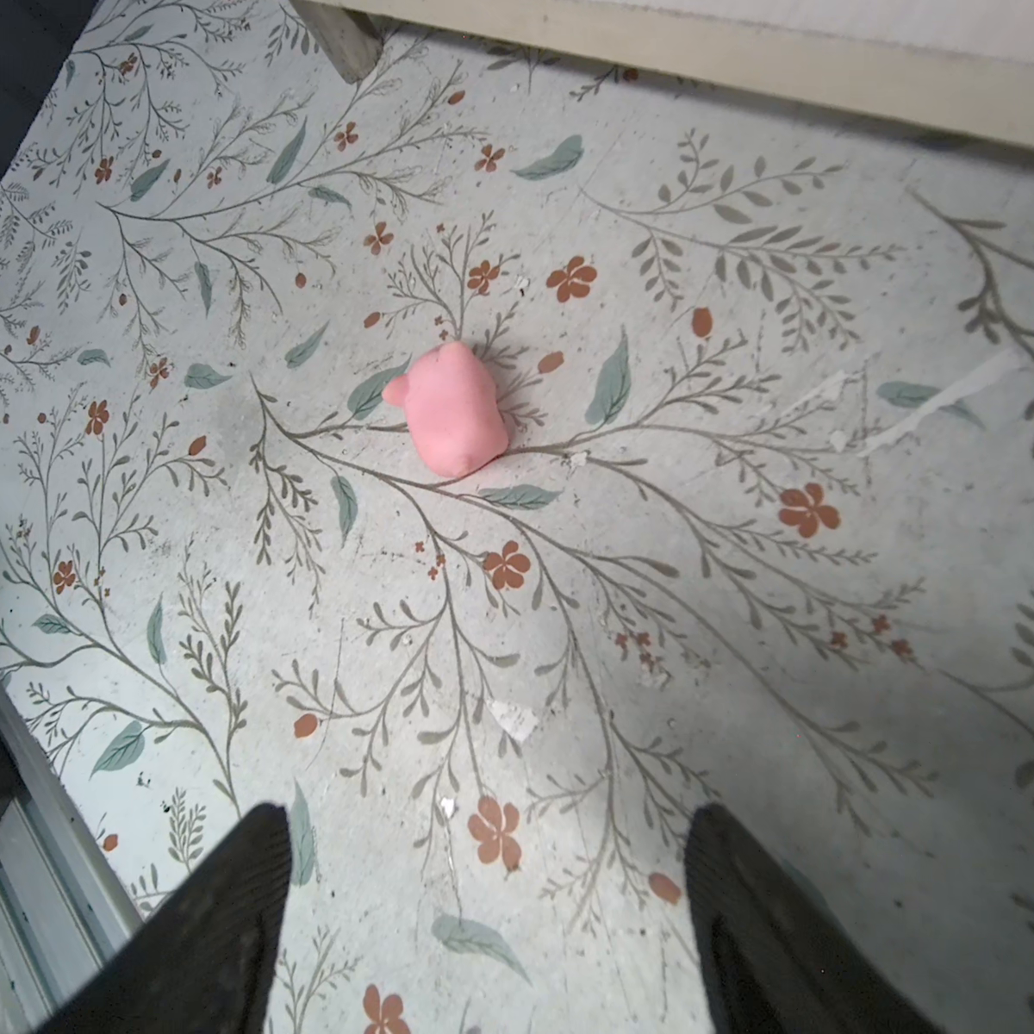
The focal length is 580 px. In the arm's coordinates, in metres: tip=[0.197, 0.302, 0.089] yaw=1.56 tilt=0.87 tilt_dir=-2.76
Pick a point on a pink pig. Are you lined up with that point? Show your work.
Pink pig: at (446, 389)
Spot straight below the gripper: (599, 778)
Error right in the image ≈ -0.034 m
Error up in the image ≈ 0.108 m
Image right, in the arm's axes = (cos(yaw), sin(yaw)) = (cos(1.56), sin(1.56)) = (0.011, 1.000)
Image up, in the arm's axes = (-sin(yaw), cos(yaw)) = (-1.000, 0.011)
Move = error right × image right + error up × image up = -0.034 × (0.011, 1.000) + 0.108 × (-1.000, 0.011) = (-0.108, -0.033) m
Target = tip + move = (0.197, 0.302) + (-0.108, -0.033) = (0.089, 0.269) m
Length of the move = √((-0.108)² + (-0.033)²) = 0.113 m
Lined up (within 0.02 m)? 0.113 ≥ 0.02, so no
